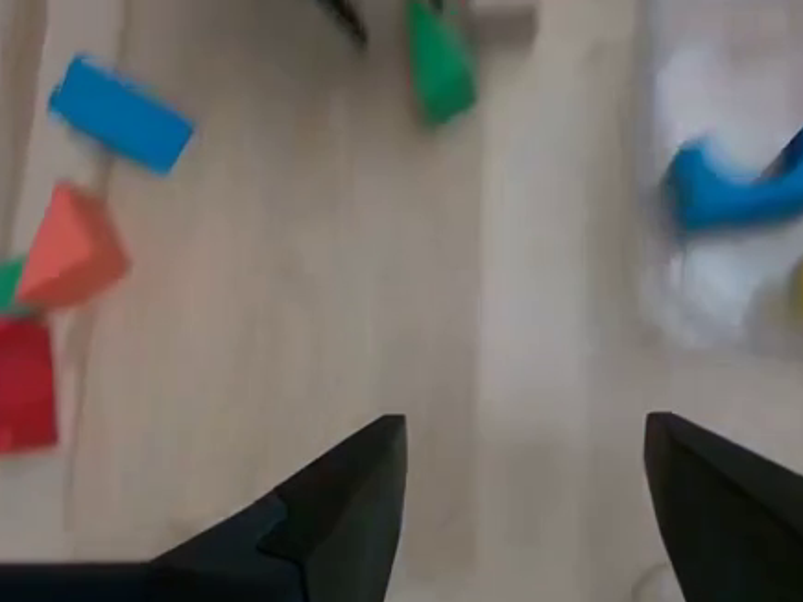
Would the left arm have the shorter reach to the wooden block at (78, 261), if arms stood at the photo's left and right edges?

yes

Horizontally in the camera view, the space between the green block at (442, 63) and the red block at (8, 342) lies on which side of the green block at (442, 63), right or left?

left

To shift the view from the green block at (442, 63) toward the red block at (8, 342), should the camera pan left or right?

left

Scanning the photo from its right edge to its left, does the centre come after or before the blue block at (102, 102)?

before

